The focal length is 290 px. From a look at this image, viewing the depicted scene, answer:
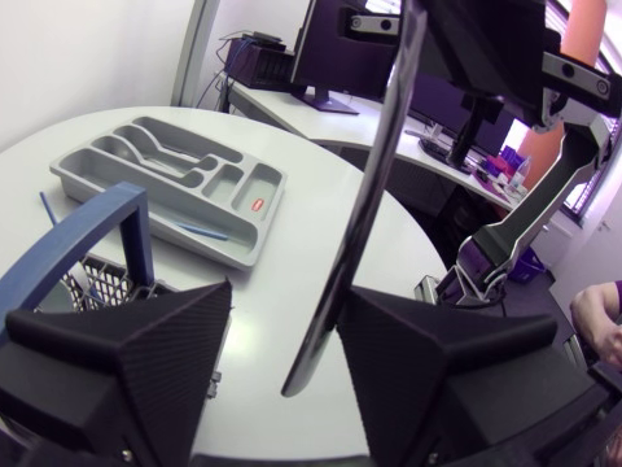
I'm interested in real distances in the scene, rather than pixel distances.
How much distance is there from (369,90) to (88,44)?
4.348 ft

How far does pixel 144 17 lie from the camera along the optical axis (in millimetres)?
641

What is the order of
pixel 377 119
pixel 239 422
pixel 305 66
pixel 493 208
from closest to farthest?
pixel 239 422
pixel 305 66
pixel 377 119
pixel 493 208

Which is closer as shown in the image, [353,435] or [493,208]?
[353,435]

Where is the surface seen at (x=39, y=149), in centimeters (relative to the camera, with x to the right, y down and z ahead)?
(-55.1, -16.1, 38.9)

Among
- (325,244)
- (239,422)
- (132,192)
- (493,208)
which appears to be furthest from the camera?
(493,208)

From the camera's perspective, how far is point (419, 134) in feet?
5.636

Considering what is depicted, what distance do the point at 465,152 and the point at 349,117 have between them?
1292 millimetres

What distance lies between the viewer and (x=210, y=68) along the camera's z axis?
1251mm

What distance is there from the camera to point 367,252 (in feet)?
1.772

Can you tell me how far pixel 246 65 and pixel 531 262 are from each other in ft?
9.889

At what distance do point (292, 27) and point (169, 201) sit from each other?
1.866 metres

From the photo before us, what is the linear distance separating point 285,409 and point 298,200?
410 millimetres

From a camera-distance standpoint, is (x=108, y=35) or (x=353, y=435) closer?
(x=353, y=435)

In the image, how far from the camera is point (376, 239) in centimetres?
58.7

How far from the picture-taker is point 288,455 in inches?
9.06

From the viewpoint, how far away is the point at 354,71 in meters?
1.255

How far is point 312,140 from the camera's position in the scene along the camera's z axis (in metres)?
0.936

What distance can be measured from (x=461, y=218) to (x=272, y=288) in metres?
1.875

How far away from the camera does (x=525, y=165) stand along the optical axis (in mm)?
1534

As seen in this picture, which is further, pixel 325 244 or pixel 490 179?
pixel 490 179

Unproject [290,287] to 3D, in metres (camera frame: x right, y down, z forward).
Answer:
(-0.027, 0.076, 0.409)

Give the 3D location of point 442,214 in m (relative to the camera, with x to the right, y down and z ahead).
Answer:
(0.999, -0.127, 2.068)
